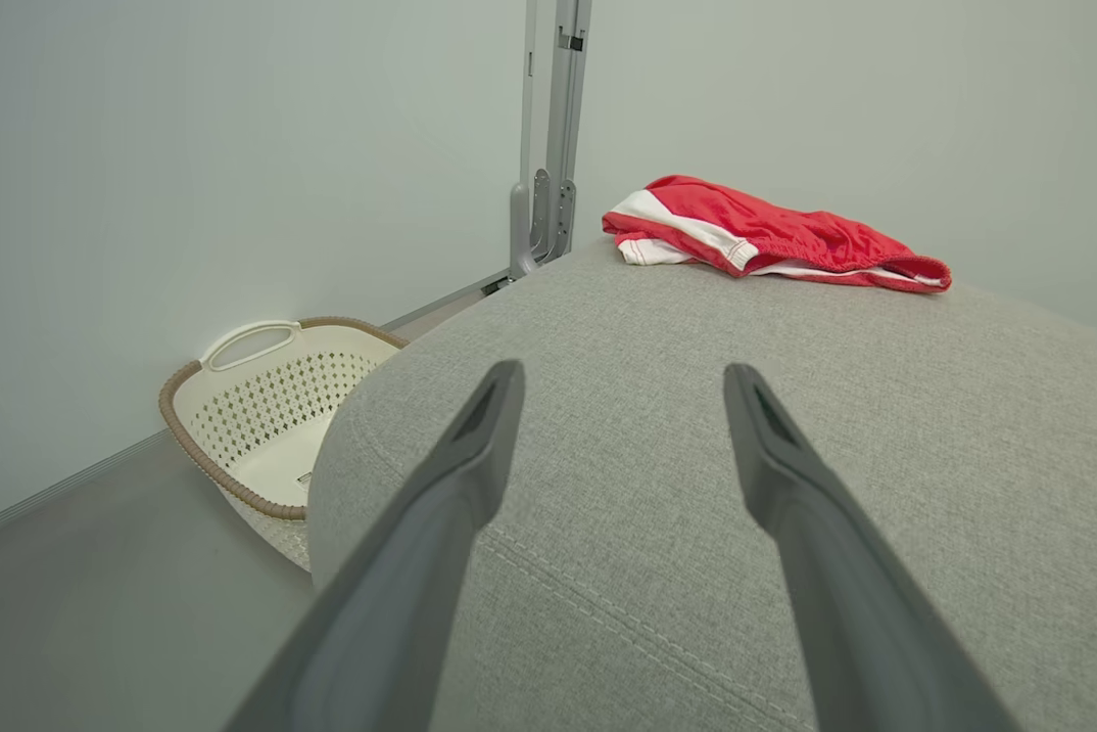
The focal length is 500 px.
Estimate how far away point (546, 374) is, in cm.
29.2
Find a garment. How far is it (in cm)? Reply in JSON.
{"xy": [684, 221], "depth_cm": 42.6}
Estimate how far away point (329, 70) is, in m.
0.562
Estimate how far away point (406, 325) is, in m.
0.836
